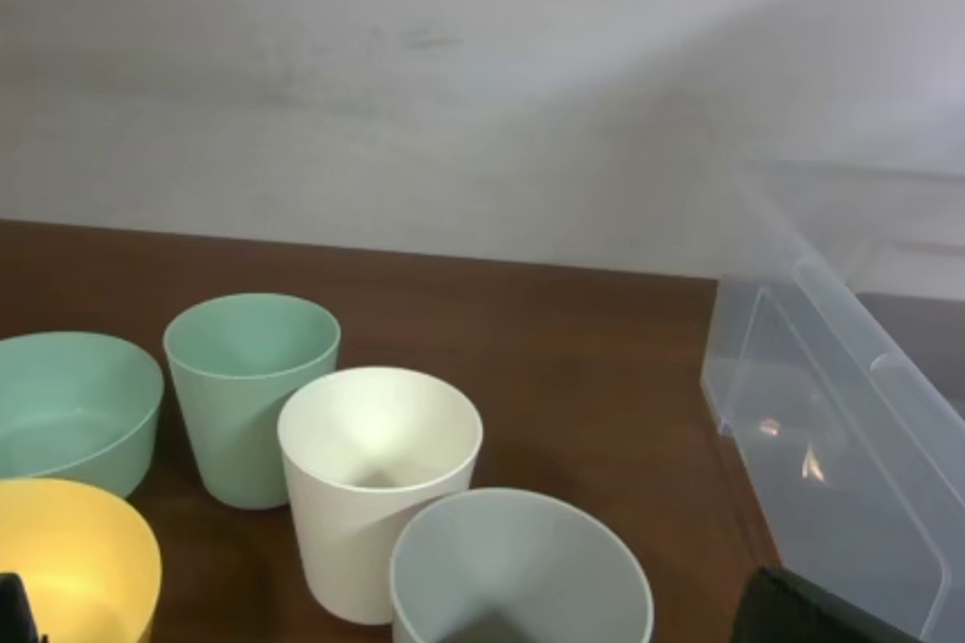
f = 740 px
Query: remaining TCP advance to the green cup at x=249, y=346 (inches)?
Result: about 10.4 inches
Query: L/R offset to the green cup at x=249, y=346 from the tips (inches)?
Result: left by 2.9 inches
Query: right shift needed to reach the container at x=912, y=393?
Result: yep
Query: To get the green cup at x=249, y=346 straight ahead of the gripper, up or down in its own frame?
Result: down
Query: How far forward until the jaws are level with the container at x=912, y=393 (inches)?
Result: about 4.4 inches
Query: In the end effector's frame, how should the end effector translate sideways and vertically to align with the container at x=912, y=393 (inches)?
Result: right by 5.8 inches, down by 1.2 inches
